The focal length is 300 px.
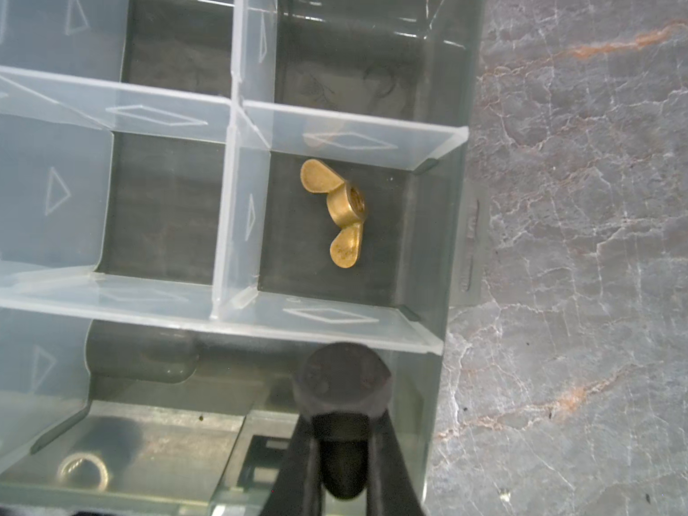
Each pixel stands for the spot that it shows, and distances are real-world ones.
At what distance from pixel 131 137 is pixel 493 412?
221 mm

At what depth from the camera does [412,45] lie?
0.145m

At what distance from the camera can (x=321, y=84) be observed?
143 mm

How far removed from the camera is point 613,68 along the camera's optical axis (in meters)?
0.157

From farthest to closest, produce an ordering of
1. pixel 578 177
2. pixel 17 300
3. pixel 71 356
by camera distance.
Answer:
pixel 578 177 > pixel 71 356 > pixel 17 300

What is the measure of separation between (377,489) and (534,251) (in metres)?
0.139

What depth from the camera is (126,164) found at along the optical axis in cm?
13.9

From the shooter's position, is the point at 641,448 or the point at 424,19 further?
the point at 641,448

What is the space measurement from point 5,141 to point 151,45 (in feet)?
0.250

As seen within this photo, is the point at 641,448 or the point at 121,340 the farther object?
the point at 641,448

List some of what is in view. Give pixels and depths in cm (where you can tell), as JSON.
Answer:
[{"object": "wing nut", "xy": [338, 212], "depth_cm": 13.4}, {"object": "black screw", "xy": [340, 383]}]

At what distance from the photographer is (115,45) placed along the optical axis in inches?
5.17

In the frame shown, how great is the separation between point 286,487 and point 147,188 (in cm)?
13.5

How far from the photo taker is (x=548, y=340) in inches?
6.32

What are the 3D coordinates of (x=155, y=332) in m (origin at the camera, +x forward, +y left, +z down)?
(0.144, 0.091, 0.033)

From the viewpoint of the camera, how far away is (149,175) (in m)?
0.140

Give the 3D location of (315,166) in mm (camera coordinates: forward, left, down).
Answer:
(136, 13, -39)

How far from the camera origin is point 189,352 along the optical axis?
0.478 ft
